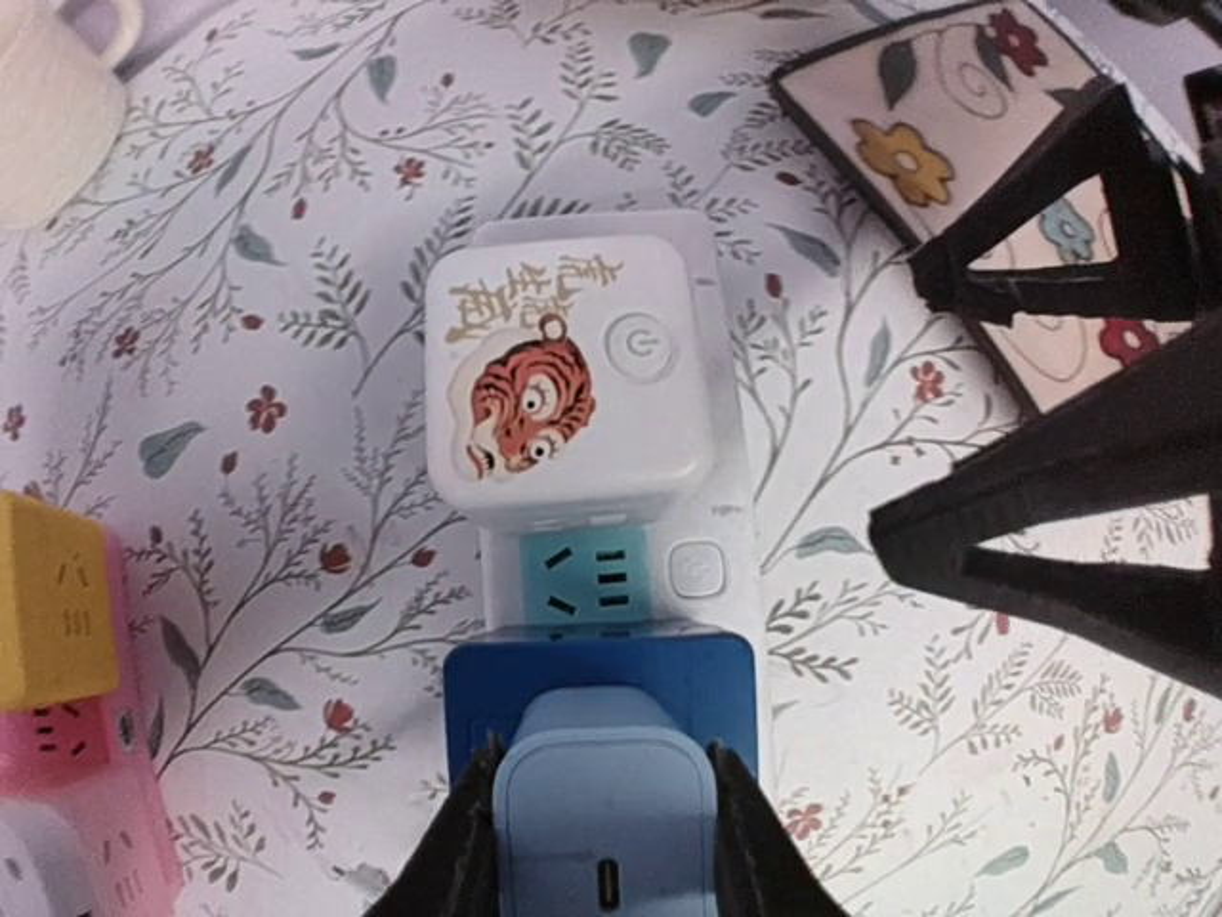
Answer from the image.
**If motion from the yellow cube located at (58, 635)'s position to the white adapter located at (566, 386)'s position continued one more equal step, would it end up to the left or right of the white adapter located at (566, 386)?**
right

**Nudge the white adapter located at (566, 386) a little leftward in the picture: are the pink socket block located at (79, 759) and the white adapter located at (566, 386) then closer together or further apart?**
closer together

**To crop the white adapter located at (566, 386) out of the photo while keeping the pink socket block located at (79, 759), which edge should you trim from: bottom or top?**
top

